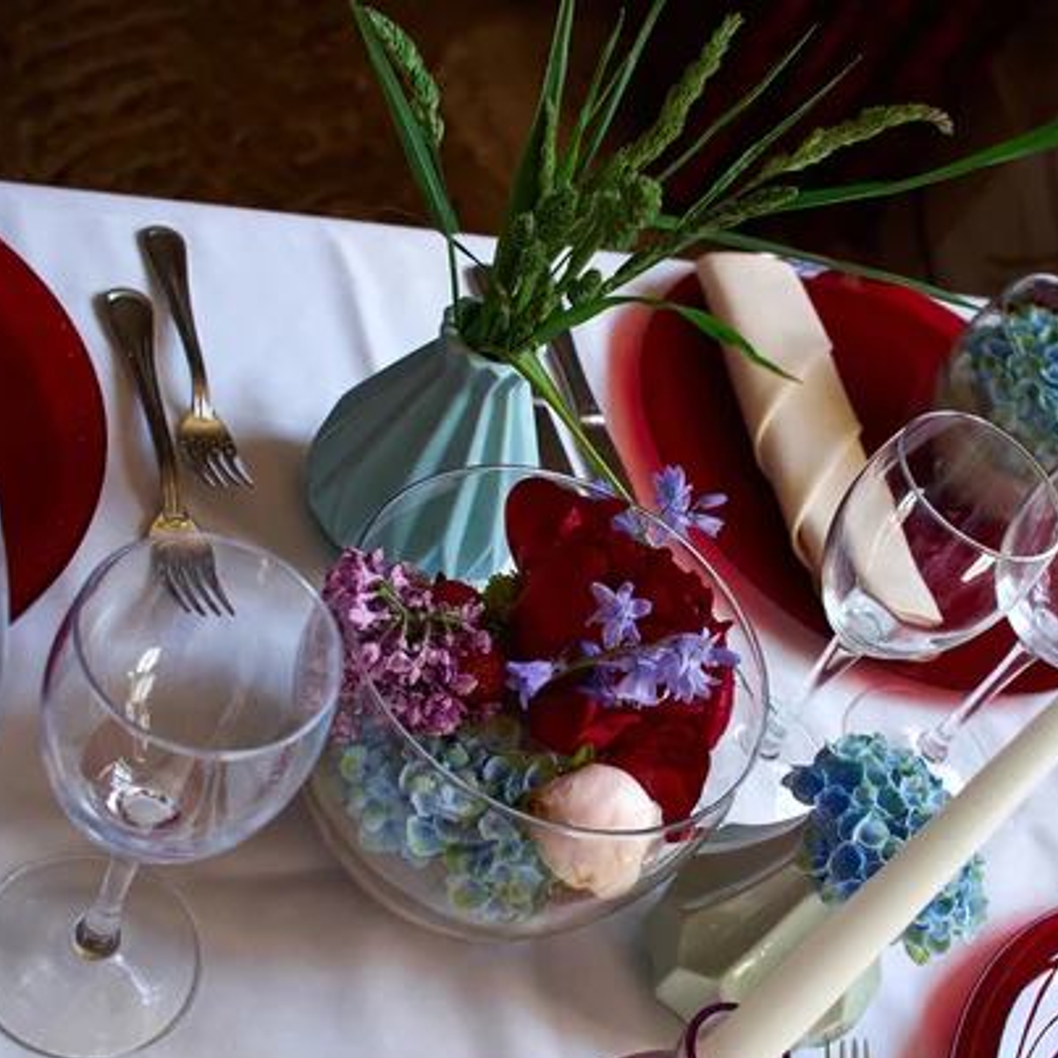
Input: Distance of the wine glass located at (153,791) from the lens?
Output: The wine glass located at (153,791) sits about 73.5 cm away.
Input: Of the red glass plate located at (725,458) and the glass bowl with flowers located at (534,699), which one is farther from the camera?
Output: The red glass plate is the farther one.
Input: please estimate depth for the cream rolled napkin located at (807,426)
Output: Its depth is about 110.4 cm.
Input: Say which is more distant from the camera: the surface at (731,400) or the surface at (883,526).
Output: It's the surface at (731,400).
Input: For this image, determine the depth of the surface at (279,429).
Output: Roughly 100.9 cm from the viewpoint.
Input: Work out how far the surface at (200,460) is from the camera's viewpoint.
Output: 97.0 cm or so.
